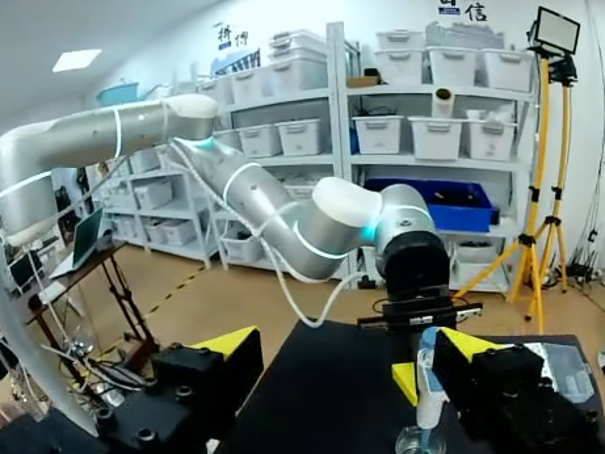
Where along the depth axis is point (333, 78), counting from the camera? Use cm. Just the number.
144.6
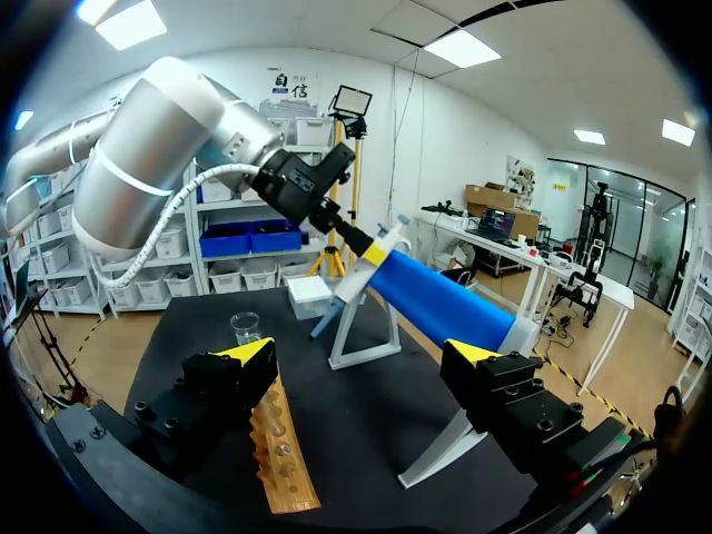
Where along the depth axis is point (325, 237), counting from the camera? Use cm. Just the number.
228.2
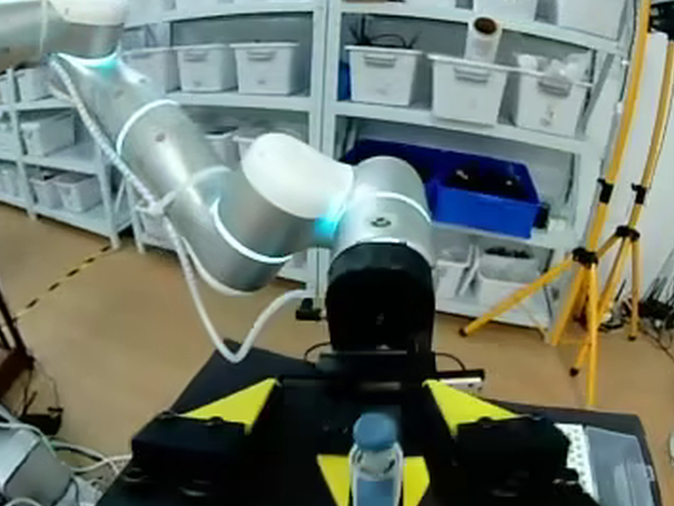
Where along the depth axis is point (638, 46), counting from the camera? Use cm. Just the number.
94.8
